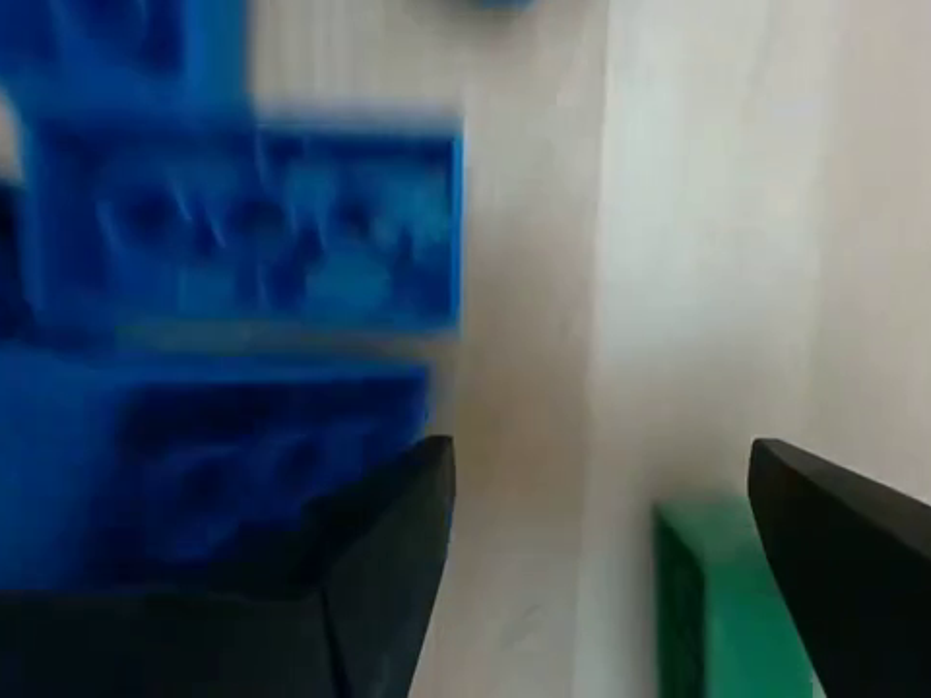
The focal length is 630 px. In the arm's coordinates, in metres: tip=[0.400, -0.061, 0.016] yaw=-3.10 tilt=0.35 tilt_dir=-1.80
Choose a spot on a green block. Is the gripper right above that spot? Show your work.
Green block: pixel (732, 656)
Going straight down, the gripper lands at: (594, 442)
Error right in the image ≈ 0.015 m
Error up in the image ≈ -0.027 m
Image right, in the arm's axes = (cos(yaw), sin(yaw)) = (cos(-3.10), sin(-3.10)) = (-0.999, -0.042)
Image up, in the arm's axes = (-sin(yaw), cos(yaw)) = (0.042, -0.999)
Move = error right × image right + error up × image up = 0.015 × (-0.999, -0.042) + (-0.027) × (0.042, -0.999) = (-0.016, 0.026) m
New position = tip + move = (0.400, -0.061) + (-0.016, 0.026) = (0.384, -0.035) m
Distance to move = √((-0.016)² + 0.026²) = 0.031 m
Lined up (within 0.02 m)? 0.031 ≥ 0.02, so no
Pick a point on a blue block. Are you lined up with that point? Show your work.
Blue block: pixel (80, 51)
Going straight down, the gripper lands at: (594, 442)
Error right in the image ≈ -0.076 m
Error up in the image ≈ 0.060 m
Image right, in the arm's axes = (cos(yaw), sin(yaw)) = (cos(-3.10), sin(-3.10)) = (-0.999, -0.042)
Image up, in the arm's axes = (-sin(yaw), cos(yaw)) = (0.042, -0.999)
Move = error right × image right + error up × image up = -0.076 × (-0.999, -0.042) + 0.060 × (0.042, -0.999) = (0.078, -0.057) m
New position = tip + move = (0.400, -0.061) + (0.078, -0.057) = (0.478, -0.118) m
Distance to move = √(0.078² + (-0.057)²) = 0.097 m
Lined up (within 0.02 m)? 0.097 ≥ 0.02, so no
